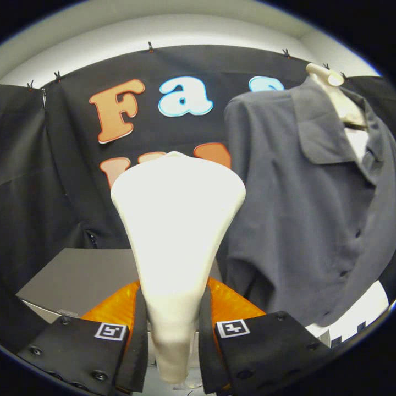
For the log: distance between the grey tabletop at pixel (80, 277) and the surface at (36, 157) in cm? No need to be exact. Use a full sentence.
A straight line from the grey tabletop at pixel (80, 277) to the surface at (36, 157) would be 70 centimeters long.
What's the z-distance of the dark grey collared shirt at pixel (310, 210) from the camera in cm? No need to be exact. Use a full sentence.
The distance from the camera to the dark grey collared shirt at pixel (310, 210) comes out to 21 centimeters.
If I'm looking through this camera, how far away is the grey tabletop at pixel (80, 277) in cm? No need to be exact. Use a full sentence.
The distance from the camera to the grey tabletop at pixel (80, 277) comes out to 37 centimeters.
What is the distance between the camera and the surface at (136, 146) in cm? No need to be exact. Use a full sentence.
The surface at (136, 146) is at a depth of 78 centimeters.
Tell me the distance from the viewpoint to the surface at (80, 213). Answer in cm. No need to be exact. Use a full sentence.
The scene depth at the surface at (80, 213) is 85 centimeters.
